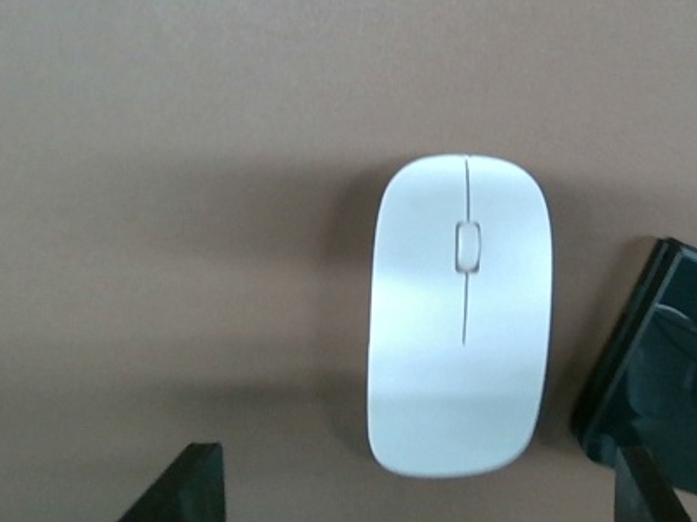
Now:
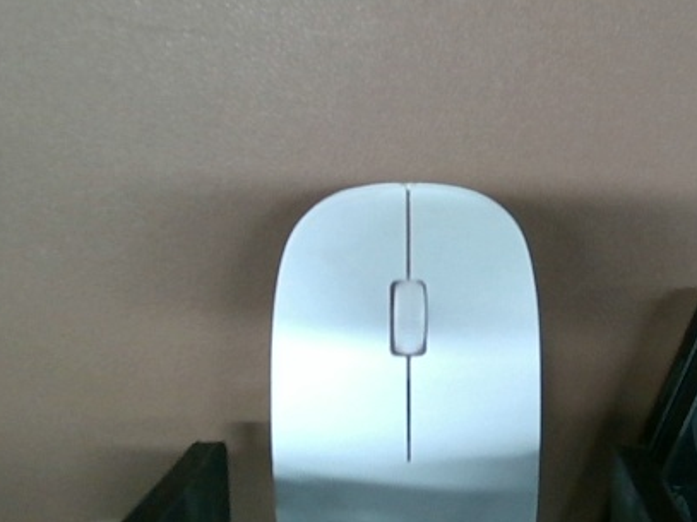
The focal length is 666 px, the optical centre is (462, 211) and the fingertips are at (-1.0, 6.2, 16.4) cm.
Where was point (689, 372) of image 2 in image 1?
[646, 293]
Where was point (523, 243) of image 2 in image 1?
[542, 199]
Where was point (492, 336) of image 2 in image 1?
[522, 261]
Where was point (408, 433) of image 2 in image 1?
[464, 325]
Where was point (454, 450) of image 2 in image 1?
[495, 337]
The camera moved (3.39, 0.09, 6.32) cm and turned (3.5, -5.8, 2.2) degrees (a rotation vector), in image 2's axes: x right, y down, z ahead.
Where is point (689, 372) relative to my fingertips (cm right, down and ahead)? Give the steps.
Match in image 1: (646, 293)
Lens distortion: small
With the camera's turn undone = (646, 293) rotated by (-3.5, 5.8, -2.2) degrees = (727, 329)
Parallax in y = 329 − 372 = -43 px
Pixels from centre = 329 − 211 = 118 px
Depth = (focal length × move down − pixels from centre × move ahead) / parallax = (666 × 0.09 − 118 × 6.32) / (-43) = (59.94 − 745.76) / (-43) = -685.82 / (-43) = 15.9 cm
Right of the camera = (x − centre x) × depth / focal length = (689 − 462) × 15.9 / 666 = 5.4 cm
Down from the camera = (y − centre y) × depth / focal length = (372 − 211) × 15.9 / 666 = 3.8 cm
From the fingertips = (right, down, depth) − fingertips = (5.4, 3.8, 15.9) − (-1.0, 6.2, 16.4) = (6.4, -2.4, -0.5) cm
Would closing now pinch that exact spot? no
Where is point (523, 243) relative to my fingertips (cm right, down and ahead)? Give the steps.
Match in image 1: (542, 199)
Lens distortion: small
With the camera's turn undone = (542, 199) rotated by (-3.5, 5.8, -2.2) degrees = (612, 235)
Parallax in x = 612 − 523 = 89 px
Pixels from centre = 612 − 462 = 150 px
Depth = (focal length × move right − pixels from centre × move ahead) / parallax = (666 × 3.39 − 150 × 6.32) / 89 = (2257.74 − 948) / 89 = 1309.74 / 89 = 14.7 cm
Right of the camera = (x − centre x) × depth / focal length = (523 − 462) × 14.7 / 666 = 1.3 cm
Down from the camera = (y − centre y) × depth / focal length = (243 − 211) × 14.7 / 666 = 0.7 cm
From the fingertips = (right, down, depth) − fingertips = (1.3, 0.7, 14.7) − (-1.0, 6.2, 16.4) = (2.3, -5.5, -1.7) cm
Would closing now pinch that exact spot? no
